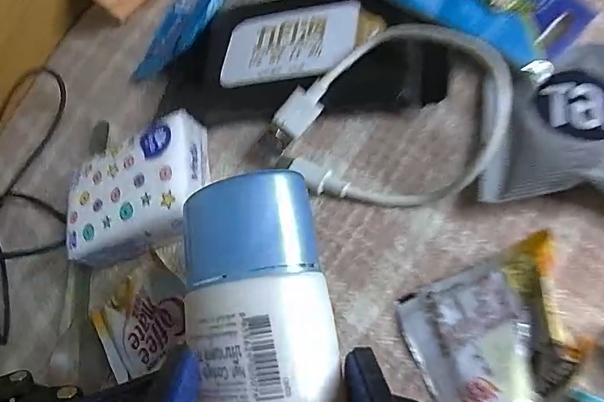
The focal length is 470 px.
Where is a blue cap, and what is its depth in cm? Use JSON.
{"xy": [249, 225], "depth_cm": 11.9}
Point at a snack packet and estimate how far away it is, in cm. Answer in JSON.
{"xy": [489, 345], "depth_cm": 13.1}
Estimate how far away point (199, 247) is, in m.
0.125
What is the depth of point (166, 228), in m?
0.192
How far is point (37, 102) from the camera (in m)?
0.336
